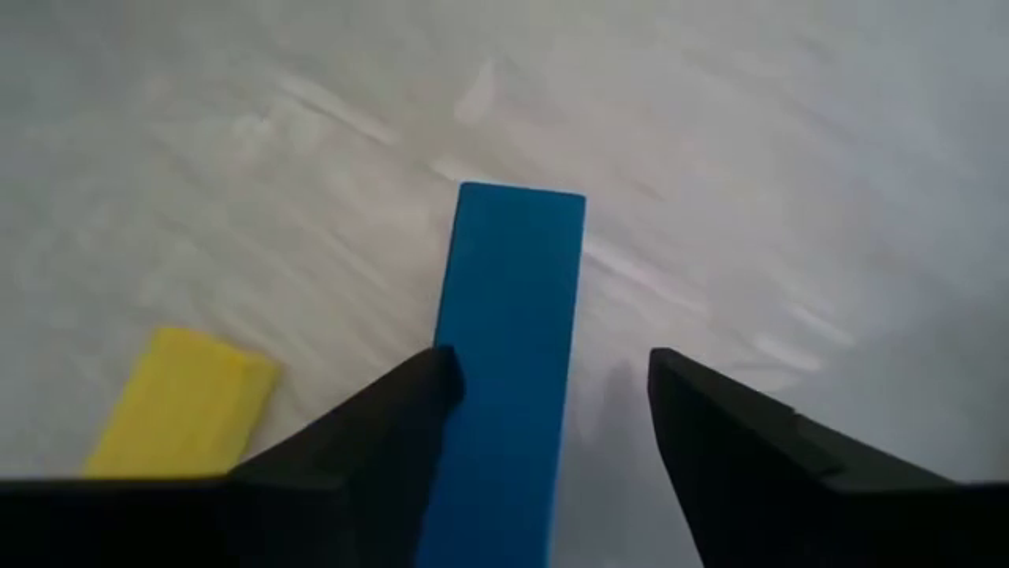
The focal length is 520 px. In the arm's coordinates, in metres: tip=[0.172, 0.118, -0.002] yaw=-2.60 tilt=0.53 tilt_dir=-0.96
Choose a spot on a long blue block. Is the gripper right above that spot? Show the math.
Long blue block: at (510, 291)
Going straight down, the gripper lands at: (551, 371)
Error right in the image ~ -0.009 m
Error up in the image ~ 0.017 m
Image right, in the arm's axes = (cos(yaw), sin(yaw)) = (cos(-2.60), sin(-2.60)) = (-0.857, -0.516)
Image up, in the arm's axes = (-sin(yaw), cos(yaw)) = (0.516, -0.857)
Move = error right * image right + error up * image up = -0.009 * (-0.857, -0.516) + 0.017 * (0.516, -0.857) = (0.016, -0.010) m
Target = tip + move = (0.172, 0.118) + (0.016, -0.010) = (0.188, 0.108) m
Length of the move = sqrt(0.016**2 + (-0.010)**2) = 0.019 m
Lined up (within 0.02 m)? 0.019 < 0.02, so yes
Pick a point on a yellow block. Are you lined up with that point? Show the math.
Yellow block: at (197, 388)
Going straight down, the gripper lands at: (551, 371)
Error right in the image ~ -0.078 m
Error up in the image ~ -0.005 m
Image right, in the arm's axes = (cos(yaw), sin(yaw)) = (cos(-2.60), sin(-2.60)) = (-0.857, -0.516)
Image up, in the arm's axes = (-sin(yaw), cos(yaw)) = (0.516, -0.857)
Move = error right * image right + error up * image up = -0.078 * (-0.857, -0.516) + (-0.005) * (0.516, -0.857) = (0.064, 0.045) m
Target = tip + move = (0.172, 0.118) + (0.064, 0.045) = (0.236, 0.163) m
Length of the move = sqrt(0.064**2 + 0.045**2) = 0.078 m
Lined up (within 0.02 m)? 0.078 >= 0.02, so no
